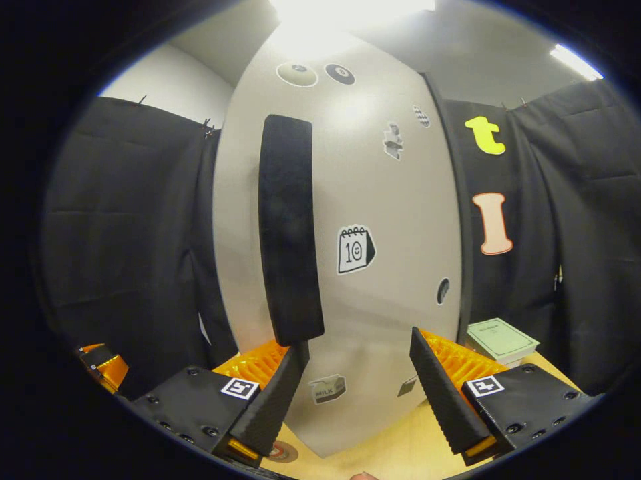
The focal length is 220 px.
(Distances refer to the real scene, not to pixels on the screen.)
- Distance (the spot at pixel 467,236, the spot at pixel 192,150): 1042 mm
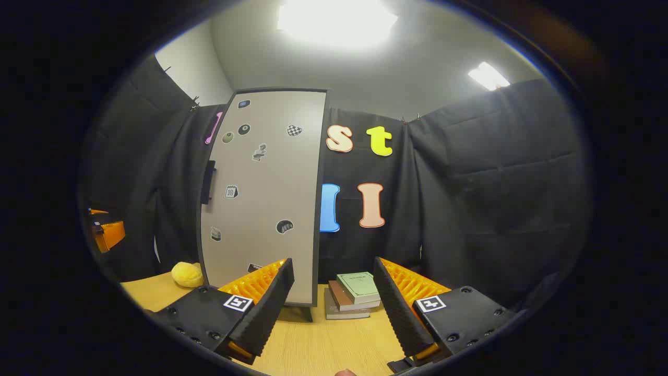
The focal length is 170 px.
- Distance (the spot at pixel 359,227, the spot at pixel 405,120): 1072 mm
